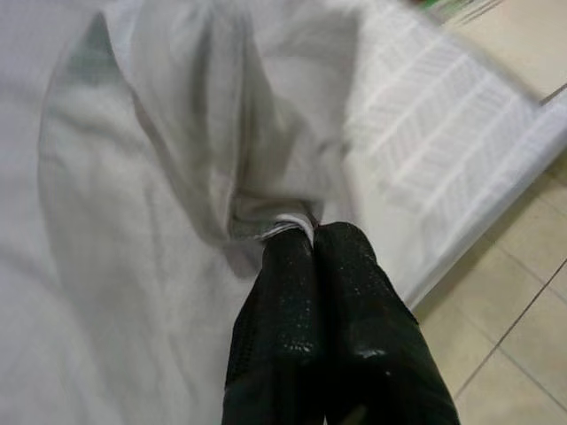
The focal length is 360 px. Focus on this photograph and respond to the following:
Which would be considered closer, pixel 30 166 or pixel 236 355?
pixel 236 355

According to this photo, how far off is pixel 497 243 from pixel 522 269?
0.081 meters

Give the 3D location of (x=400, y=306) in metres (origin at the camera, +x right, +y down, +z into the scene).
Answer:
(0.020, 0.017, 0.063)

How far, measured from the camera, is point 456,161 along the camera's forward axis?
0.313 meters

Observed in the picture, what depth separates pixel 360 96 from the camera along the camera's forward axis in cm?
33.0

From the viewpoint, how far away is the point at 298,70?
1.044 feet

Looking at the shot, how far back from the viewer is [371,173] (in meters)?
0.298

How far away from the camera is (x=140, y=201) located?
0.850 feet

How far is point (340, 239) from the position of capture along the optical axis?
0.260ft

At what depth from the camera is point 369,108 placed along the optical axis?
32.5 centimetres

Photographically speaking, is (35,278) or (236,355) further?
(35,278)

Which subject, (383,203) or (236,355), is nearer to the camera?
(236,355)

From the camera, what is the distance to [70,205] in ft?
0.855

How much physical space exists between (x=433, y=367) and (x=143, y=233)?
22.9cm

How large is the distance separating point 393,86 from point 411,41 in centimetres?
6.8

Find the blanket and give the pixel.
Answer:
(266,133)

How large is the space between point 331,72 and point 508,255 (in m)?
0.750

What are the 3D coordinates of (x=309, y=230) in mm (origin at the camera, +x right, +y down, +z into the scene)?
(6, 4, 87)
